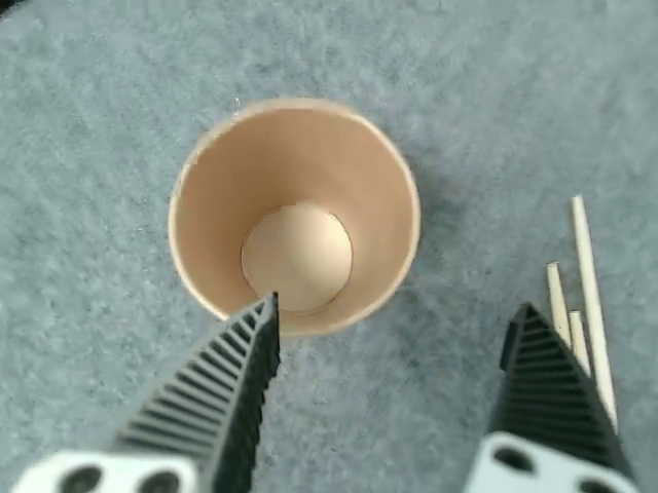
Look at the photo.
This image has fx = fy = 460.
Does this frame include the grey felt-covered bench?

Yes.

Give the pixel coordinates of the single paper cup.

(295, 195)

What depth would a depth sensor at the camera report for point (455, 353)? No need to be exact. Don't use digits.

Eight inches.

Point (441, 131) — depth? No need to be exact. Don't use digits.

Nine inches.

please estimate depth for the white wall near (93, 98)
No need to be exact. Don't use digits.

Not in view.

